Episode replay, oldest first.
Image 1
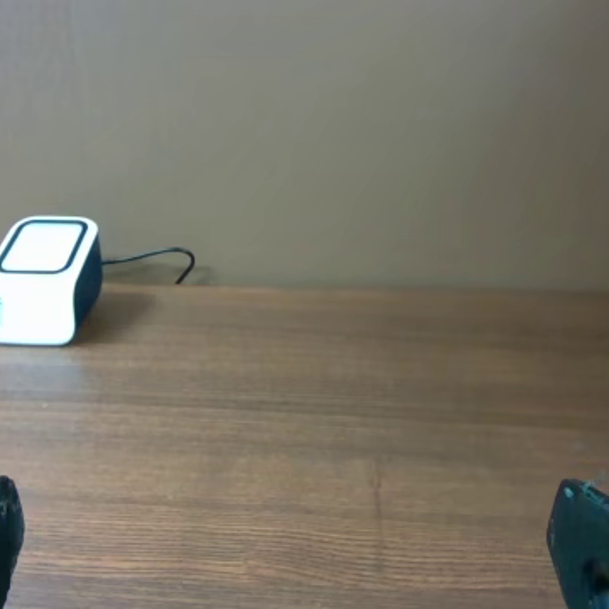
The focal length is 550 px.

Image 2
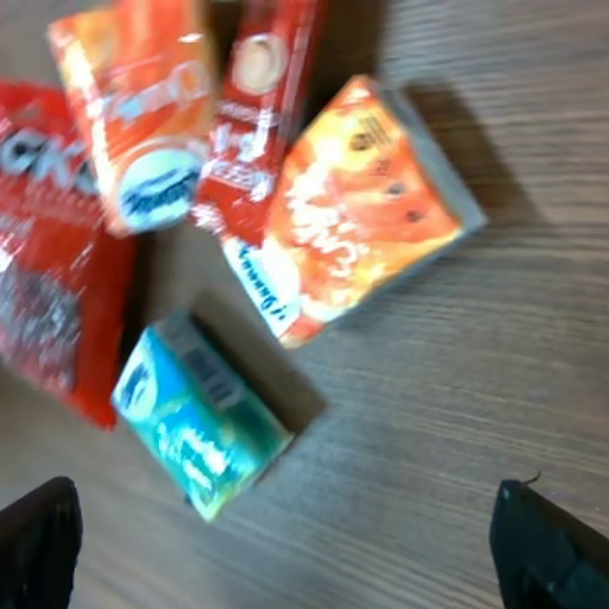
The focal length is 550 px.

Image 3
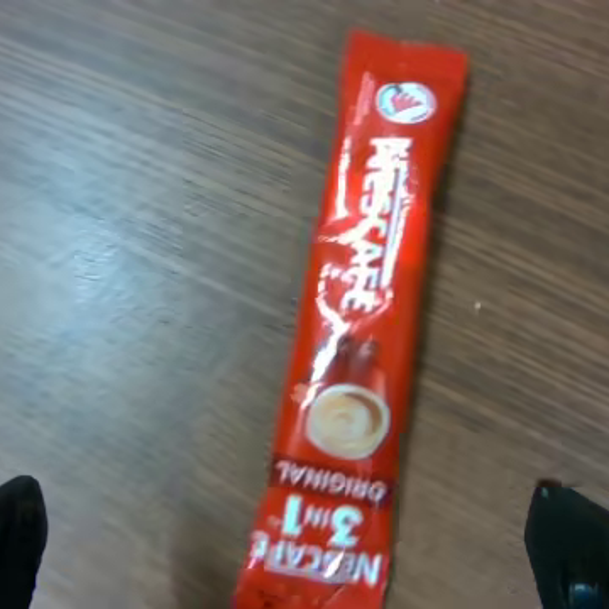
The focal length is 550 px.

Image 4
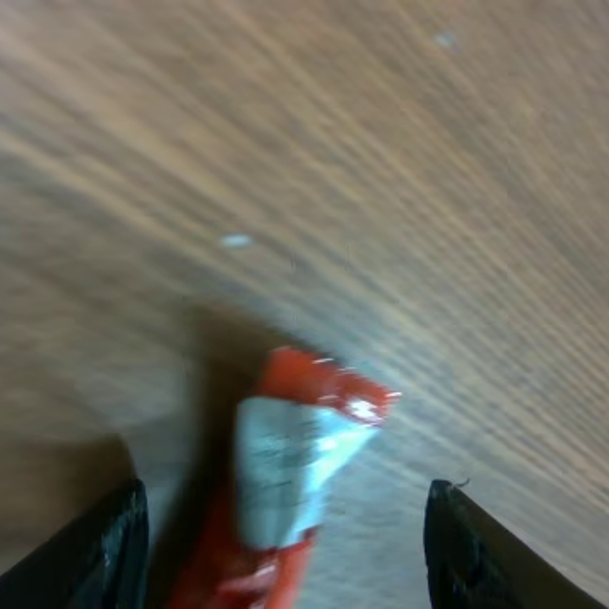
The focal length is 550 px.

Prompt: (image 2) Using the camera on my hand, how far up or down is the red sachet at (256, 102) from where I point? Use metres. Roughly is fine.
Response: 0.06 m up

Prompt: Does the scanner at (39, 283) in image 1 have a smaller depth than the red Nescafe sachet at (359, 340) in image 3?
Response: No

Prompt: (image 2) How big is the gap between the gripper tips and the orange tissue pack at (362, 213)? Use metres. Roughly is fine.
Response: 0.08 m

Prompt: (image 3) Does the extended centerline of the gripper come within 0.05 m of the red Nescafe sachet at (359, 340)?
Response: Yes

